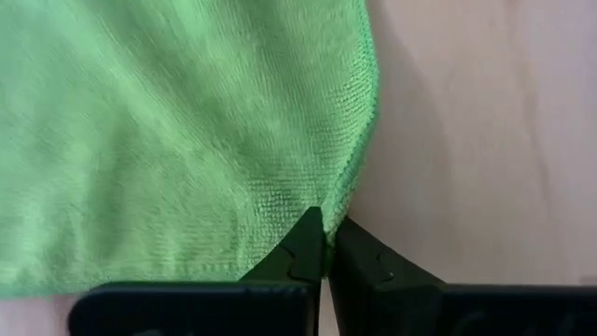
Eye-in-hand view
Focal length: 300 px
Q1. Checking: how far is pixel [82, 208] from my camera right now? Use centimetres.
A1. 11.8

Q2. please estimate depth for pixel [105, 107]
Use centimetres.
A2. 12.1

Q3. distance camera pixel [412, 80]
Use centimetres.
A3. 11.9

